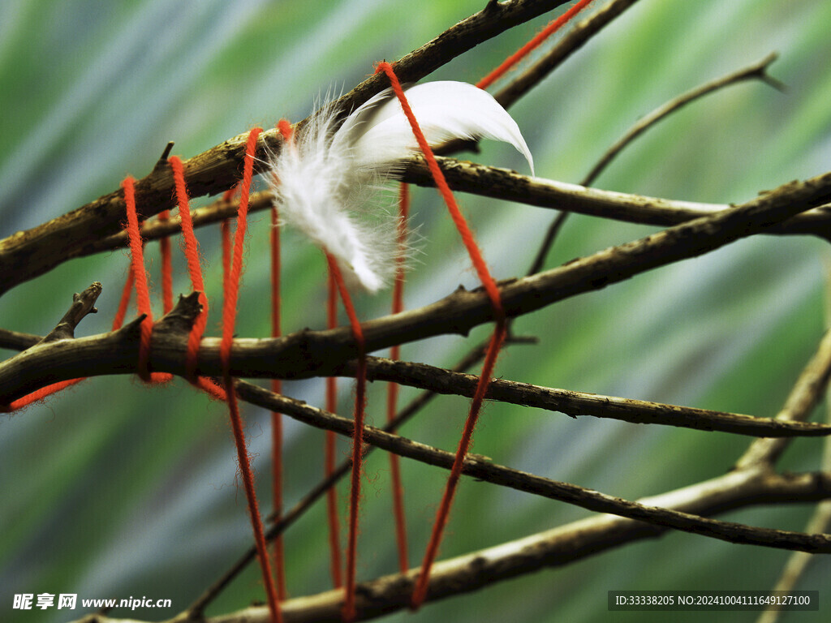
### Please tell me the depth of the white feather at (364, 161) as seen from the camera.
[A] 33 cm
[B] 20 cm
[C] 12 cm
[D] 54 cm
B

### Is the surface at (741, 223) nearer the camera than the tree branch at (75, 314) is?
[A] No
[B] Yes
B

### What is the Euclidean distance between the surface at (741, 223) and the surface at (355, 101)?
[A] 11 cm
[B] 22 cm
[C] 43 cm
A

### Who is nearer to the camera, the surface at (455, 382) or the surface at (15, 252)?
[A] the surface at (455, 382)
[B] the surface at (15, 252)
A

